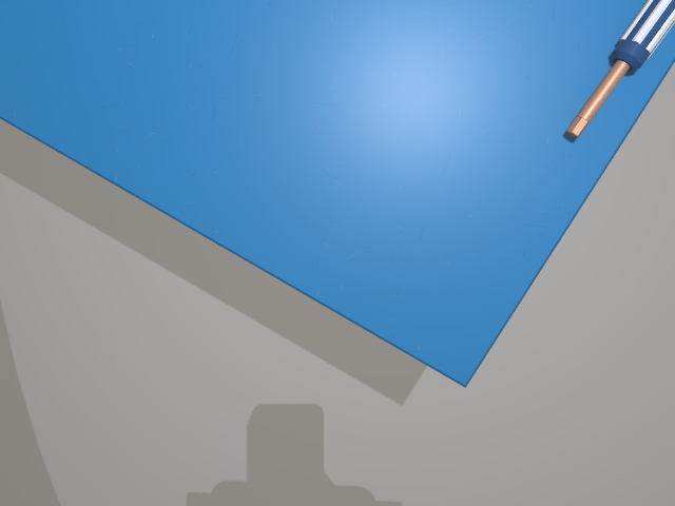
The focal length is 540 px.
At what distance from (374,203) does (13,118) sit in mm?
241

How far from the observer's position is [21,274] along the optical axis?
117.4 cm

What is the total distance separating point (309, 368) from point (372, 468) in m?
0.257

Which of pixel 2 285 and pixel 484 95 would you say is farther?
pixel 2 285

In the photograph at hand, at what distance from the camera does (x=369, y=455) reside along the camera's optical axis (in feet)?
3.813

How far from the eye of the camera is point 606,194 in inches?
41.77

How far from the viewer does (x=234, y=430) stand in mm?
1179

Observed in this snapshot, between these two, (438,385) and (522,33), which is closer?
(522,33)

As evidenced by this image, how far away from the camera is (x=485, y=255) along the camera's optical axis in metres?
0.340

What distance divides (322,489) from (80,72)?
1.052m

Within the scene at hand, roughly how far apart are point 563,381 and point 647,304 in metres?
0.223

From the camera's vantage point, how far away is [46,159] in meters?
1.140

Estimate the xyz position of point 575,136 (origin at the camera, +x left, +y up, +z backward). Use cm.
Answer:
(-13.9, 6.8, -31.7)

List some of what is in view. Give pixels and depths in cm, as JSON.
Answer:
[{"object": "screwdriver", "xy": [630, 55], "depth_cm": 30.3}]

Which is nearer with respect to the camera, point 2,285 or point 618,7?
point 618,7

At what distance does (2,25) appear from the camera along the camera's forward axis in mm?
346

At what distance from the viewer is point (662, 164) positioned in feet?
3.434

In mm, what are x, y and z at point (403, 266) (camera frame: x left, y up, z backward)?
(-42, -8, -345)
